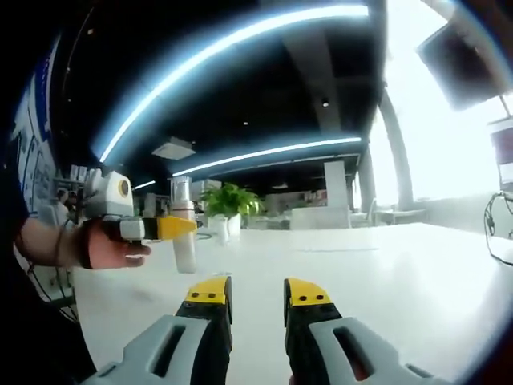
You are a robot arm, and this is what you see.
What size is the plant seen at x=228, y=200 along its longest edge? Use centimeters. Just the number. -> 31.5
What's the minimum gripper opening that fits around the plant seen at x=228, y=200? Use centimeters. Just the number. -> 18.9
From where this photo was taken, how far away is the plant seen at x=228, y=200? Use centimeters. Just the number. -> 94.3
